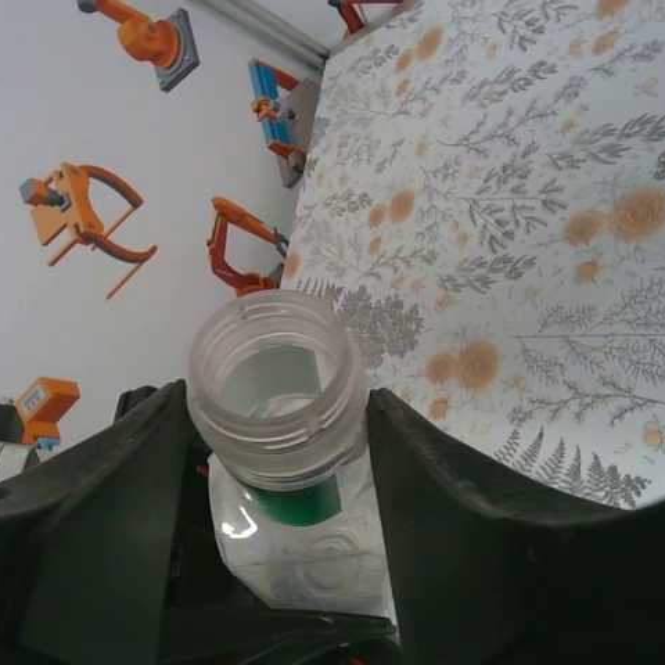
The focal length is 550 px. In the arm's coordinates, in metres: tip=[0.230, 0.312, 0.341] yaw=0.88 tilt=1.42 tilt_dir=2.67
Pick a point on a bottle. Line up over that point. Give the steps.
Bottle: pixel (275, 377)
Where the gripper would land: right of the image
Error right in the image ≈ -0.012 m
Error up in the image ≈ 0.012 m
Image right, in the arm's axes = (cos(yaw), sin(yaw)) = (cos(0.88), sin(0.88)) = (0.637, 0.771)
Image up, in the arm's axes = (-sin(yaw), cos(yaw)) = (-0.771, 0.637)
Move = error right × image right + error up × image up = -0.012 × (0.637, 0.771) + 0.012 × (-0.771, 0.637) = (-0.017, -0.002) m
Goal = tip + move = (0.230, 0.312) + (-0.017, -0.002) = (0.213, 0.310) m
Distance to move = √((-0.017)² + (-0.002)²) = 0.017 m
Lined up to begin with (within 0.02 m)? 0.017 < 0.02, so yes
